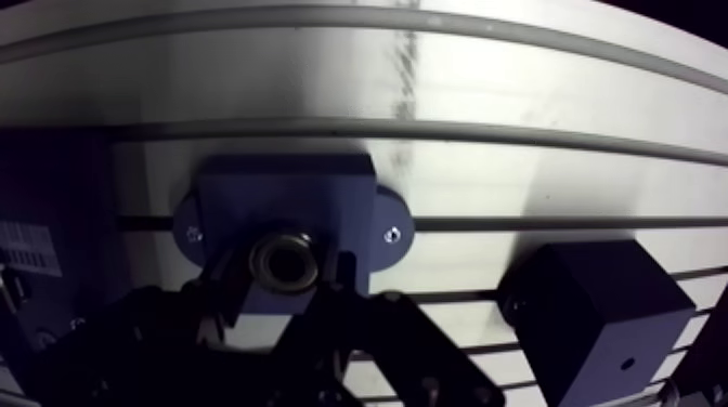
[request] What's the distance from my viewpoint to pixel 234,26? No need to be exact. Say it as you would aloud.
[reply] One hundred fifty-nine millimetres.
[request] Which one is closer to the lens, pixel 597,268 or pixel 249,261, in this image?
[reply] Pixel 249,261.
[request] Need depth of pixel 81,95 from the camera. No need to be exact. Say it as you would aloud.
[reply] One hundred sixty-one millimetres.
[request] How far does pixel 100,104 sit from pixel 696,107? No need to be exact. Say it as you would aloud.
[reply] Three hundred twenty-nine millimetres.
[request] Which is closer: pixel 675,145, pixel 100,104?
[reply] Pixel 100,104.
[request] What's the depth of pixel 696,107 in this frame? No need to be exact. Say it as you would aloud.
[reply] One hundred eighty-five millimetres.
